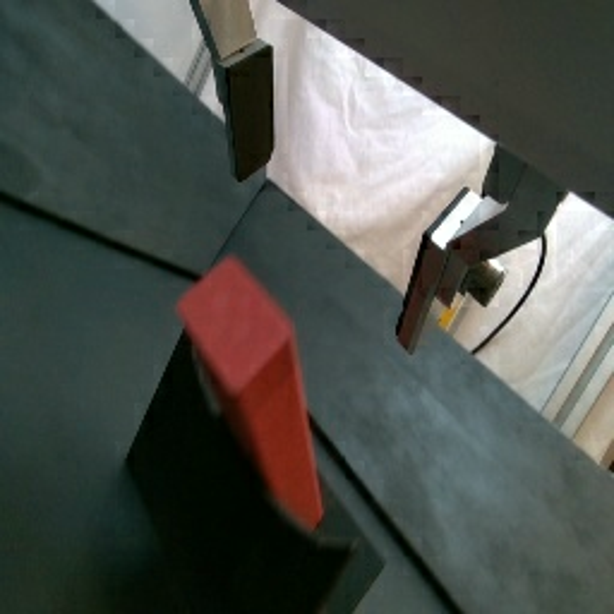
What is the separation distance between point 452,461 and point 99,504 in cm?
32.3

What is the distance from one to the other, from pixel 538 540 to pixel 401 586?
0.142 meters

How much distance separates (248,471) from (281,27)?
35.25 inches

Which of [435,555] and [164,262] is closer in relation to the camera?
[435,555]

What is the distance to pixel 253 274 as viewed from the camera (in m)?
0.532

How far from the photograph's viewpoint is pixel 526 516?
34.8 centimetres

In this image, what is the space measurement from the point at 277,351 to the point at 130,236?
37.2cm

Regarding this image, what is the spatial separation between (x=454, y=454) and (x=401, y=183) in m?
0.387

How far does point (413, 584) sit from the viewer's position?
30.9 centimetres

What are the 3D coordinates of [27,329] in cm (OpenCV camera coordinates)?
(-17.3, 1.0, 23.7)

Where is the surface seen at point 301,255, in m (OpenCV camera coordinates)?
(0.002, -0.060, 0.555)

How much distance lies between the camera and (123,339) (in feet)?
0.989

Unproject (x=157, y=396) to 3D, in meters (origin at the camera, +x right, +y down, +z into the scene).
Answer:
(-0.078, 0.036, 0.205)

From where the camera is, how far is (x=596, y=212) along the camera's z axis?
1.624 feet

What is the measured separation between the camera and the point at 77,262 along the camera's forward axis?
0.345 metres

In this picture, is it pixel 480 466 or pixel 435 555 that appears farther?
pixel 480 466

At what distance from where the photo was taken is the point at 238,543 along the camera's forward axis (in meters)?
0.164

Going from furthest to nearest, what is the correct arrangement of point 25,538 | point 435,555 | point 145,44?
point 145,44 → point 435,555 → point 25,538

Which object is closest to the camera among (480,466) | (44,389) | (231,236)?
(44,389)

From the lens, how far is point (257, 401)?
12.8 cm

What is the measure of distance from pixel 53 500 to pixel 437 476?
1.064ft

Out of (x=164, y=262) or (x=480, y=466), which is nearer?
(x=480, y=466)

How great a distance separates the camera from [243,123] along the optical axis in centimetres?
14.6
